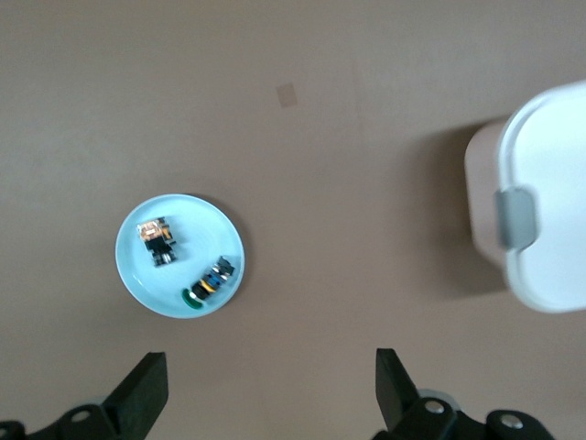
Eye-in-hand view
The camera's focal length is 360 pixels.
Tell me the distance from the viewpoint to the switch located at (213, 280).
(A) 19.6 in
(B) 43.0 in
(A)
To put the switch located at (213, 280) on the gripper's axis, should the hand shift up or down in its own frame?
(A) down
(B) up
(A)
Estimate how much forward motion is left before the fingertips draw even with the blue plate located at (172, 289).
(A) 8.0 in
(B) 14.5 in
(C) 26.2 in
(B)
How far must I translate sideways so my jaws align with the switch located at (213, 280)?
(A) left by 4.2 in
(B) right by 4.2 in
(A)
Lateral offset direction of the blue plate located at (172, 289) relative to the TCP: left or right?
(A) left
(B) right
(A)
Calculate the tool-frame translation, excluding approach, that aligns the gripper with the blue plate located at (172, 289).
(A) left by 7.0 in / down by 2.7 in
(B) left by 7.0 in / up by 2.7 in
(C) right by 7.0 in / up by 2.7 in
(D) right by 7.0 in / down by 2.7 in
(A)
